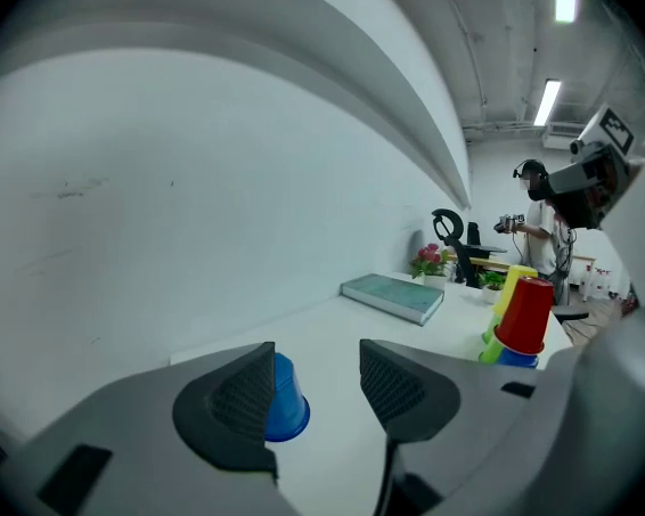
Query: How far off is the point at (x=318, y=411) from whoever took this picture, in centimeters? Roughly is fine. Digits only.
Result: 16
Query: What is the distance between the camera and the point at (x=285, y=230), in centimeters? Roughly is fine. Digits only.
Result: 36
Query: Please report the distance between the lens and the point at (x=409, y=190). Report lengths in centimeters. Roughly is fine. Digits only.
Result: 80
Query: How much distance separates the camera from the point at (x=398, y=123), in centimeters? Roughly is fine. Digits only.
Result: 67
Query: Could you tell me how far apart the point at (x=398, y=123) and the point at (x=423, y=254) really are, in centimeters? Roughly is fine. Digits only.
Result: 67
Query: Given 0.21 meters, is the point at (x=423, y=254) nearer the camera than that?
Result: no
